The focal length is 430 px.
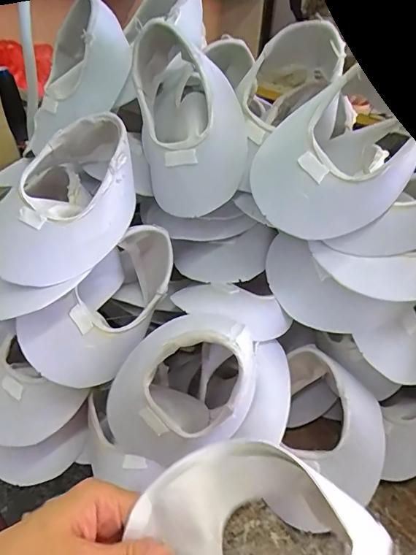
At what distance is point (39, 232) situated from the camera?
34.2 cm

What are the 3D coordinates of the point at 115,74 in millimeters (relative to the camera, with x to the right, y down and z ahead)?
(-92, -202, 425)

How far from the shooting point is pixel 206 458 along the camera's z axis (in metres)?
0.271

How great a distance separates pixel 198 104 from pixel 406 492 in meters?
0.405

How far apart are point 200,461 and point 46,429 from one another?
17.8cm

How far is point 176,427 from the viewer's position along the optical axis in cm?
33.5

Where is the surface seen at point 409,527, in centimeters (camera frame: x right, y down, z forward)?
(17.9, 22.2, 37.9)

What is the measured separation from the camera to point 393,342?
0.375 meters

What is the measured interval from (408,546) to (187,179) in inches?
14.48

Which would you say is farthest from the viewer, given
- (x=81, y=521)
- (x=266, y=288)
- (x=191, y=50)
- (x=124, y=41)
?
(x=124, y=41)

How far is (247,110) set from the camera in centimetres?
38.1

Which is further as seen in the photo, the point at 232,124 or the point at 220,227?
the point at 220,227

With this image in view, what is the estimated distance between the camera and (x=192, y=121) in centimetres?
37.1

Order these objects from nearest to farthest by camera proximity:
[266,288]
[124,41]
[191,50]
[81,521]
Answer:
[81,521] < [191,50] < [266,288] < [124,41]

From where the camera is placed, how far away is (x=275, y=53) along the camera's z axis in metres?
0.383

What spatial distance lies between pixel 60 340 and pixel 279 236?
216 millimetres

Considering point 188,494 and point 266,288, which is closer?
point 188,494

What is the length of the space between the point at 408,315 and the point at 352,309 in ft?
0.165

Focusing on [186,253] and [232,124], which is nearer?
[232,124]

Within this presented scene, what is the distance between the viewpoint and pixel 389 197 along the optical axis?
0.328 meters

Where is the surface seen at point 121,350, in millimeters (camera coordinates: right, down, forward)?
(-75, 63, 369)

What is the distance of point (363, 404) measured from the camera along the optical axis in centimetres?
37.9

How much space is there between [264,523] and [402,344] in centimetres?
19.8
